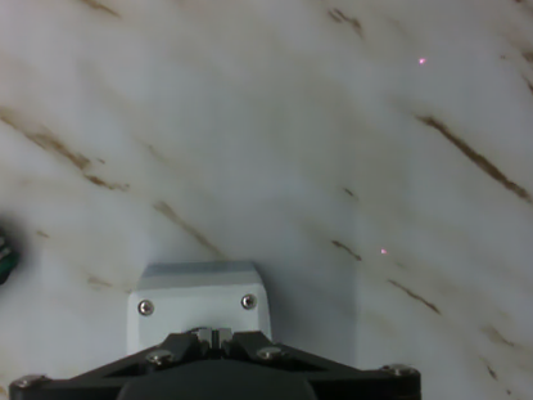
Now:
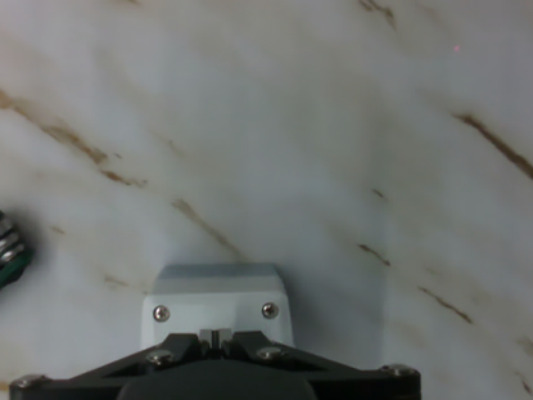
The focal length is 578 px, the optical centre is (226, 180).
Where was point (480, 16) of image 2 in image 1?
[440, 25]
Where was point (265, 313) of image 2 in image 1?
[244, 304]
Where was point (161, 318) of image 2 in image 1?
[145, 312]
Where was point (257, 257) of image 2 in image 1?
[236, 256]
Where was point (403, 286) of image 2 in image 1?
[374, 279]
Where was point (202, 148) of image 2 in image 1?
[181, 152]
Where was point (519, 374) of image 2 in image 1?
[484, 361]
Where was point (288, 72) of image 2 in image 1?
[262, 79]
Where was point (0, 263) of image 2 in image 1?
out of view
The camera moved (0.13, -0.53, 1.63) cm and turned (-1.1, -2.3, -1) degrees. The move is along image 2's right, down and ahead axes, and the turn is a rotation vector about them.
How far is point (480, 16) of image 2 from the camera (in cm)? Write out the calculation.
In image 1: (440, 25)
Lens distortion: small
With the camera's turn undone = (440, 25) rotated by (1.1, 2.3, 1) degrees = (471, 14)
Shift in x = 471 - 480 = -9 px, too small to triangulate
Depth ≈ 33.1 cm
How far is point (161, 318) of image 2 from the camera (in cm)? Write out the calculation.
In image 1: (145, 312)
Lens distortion: small
With the camera's turn undone = (145, 312) rotated by (1.1, 2.3, 1) degrees = (167, 299)
Shift in y = 299 - 318 = -19 px
Pixels from centre = 299 - 180 = 119 px
Depth = (focal length * move down - pixels from centre * move ahead) / shift = (578 * (-0.53) - 119 * 1.63) / (-19) = (-306.34 - 193.97) / (-19) = -500.31 / (-19) = 26.3 cm
